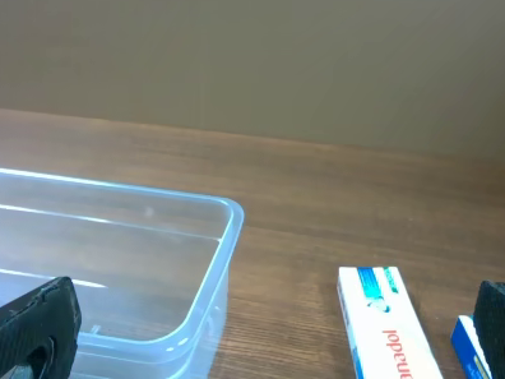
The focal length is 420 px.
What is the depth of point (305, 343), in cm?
30.9
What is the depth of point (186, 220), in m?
0.274
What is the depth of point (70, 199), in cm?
29.6
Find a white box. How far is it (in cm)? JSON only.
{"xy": [389, 346], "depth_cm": 28.5}
